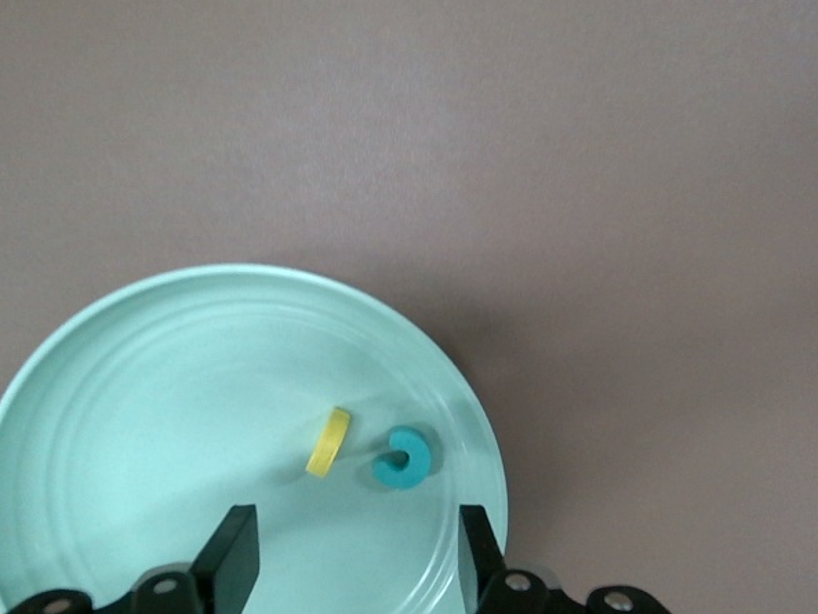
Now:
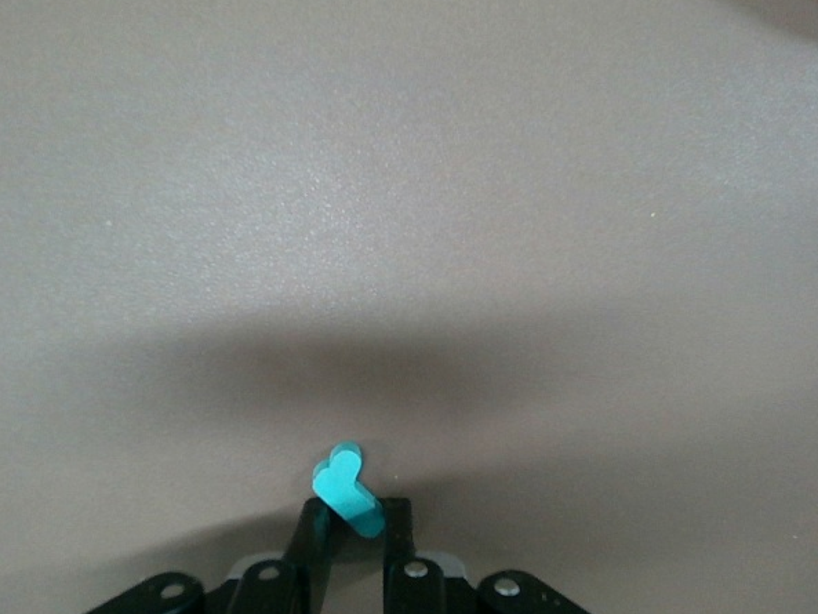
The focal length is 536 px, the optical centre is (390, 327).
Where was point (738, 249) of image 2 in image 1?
out of view
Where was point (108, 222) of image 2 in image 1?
out of view
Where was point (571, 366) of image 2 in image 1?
out of view
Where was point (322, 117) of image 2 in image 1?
out of view
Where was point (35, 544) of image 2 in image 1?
[670, 42]
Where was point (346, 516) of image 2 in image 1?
moved
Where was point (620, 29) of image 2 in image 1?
out of view
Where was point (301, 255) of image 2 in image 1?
out of view
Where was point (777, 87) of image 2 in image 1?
out of view
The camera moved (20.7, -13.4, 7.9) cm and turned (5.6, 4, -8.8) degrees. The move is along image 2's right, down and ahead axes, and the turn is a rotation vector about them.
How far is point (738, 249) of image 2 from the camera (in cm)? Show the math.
In image 1: out of view, so can't triangulate
Depth ≈ 16.5 cm
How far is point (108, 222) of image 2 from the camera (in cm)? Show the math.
In image 1: out of view, so can't triangulate
Depth ≈ 14.3 cm
